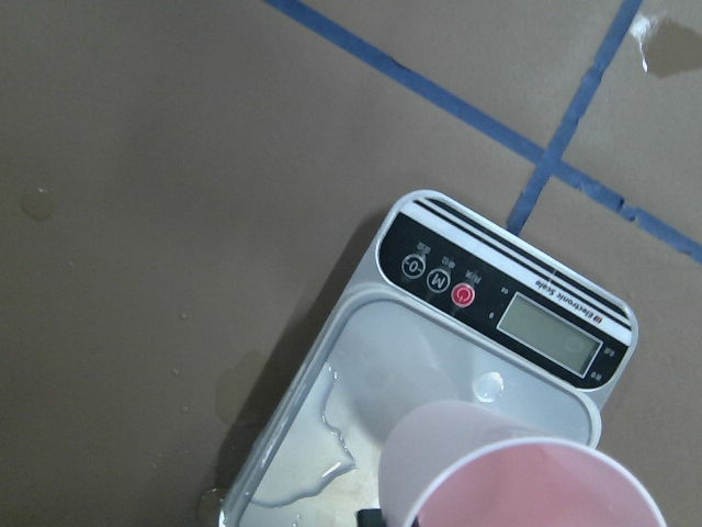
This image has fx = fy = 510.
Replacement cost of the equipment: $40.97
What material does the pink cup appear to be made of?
The pink cup appears to be made of plastic.
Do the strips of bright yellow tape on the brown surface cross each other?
The strips do cross, but the tape is blue, not yellow.
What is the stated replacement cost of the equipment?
The stated replacement cost is $40.97.
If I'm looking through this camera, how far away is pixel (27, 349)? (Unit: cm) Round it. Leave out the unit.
26
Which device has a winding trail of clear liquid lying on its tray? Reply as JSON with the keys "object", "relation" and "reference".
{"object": "clear liquid", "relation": "on", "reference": "electronic scale"}
